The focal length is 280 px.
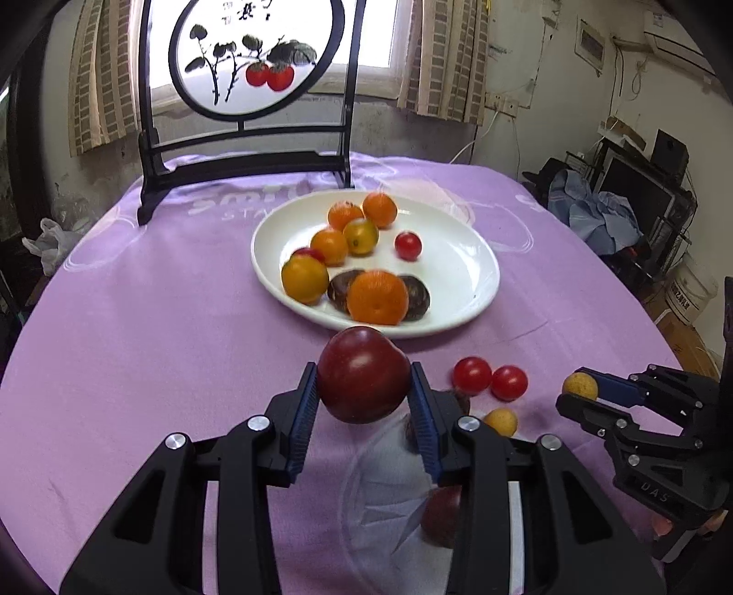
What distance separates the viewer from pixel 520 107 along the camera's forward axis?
2.981ft

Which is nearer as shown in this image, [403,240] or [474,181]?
[403,240]

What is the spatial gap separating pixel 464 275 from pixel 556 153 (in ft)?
4.519

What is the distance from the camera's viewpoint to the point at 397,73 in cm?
78.9

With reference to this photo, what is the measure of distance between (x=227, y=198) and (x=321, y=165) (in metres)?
0.162

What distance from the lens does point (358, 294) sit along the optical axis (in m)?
0.195

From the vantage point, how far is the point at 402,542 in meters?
0.119

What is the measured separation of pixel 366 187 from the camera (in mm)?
449

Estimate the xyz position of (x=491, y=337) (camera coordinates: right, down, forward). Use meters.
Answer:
(0.121, 0.034, 0.243)

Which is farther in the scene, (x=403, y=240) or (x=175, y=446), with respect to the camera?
(x=403, y=240)

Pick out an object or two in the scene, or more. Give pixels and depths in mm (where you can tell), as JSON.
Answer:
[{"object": "monitor", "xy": [637, 192]}, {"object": "dark red plum", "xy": [363, 374], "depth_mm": 98}, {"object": "painted panel", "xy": [248, 60]}, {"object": "white plate", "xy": [463, 293], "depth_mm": 268}, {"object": "purple cloth", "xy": [138, 330], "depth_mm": 198}]

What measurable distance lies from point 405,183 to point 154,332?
0.435m

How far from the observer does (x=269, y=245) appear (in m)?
0.275

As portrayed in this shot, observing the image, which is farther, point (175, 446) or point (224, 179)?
point (224, 179)

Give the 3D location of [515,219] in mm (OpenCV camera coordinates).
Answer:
(264, -142, 422)

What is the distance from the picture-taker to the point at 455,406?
0.088 metres

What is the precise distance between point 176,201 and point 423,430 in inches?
19.72

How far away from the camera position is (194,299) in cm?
23.4
